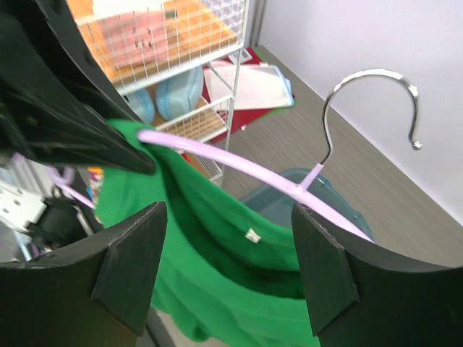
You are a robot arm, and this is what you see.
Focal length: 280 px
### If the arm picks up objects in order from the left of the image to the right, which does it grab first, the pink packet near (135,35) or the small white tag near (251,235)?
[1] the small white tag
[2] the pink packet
2

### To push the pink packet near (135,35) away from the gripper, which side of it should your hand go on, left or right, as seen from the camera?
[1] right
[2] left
1

